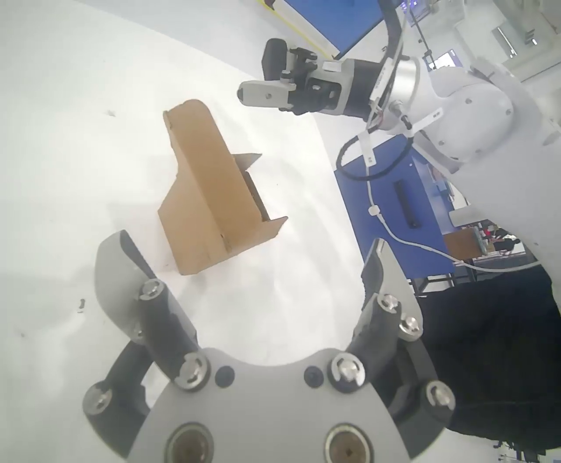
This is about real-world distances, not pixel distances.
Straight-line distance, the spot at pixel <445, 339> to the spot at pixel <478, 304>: 132 mm.
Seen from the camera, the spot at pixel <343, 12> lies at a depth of 2503 mm.
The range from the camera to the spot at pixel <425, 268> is 538 mm.
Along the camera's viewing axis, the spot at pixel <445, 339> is 556 mm out.
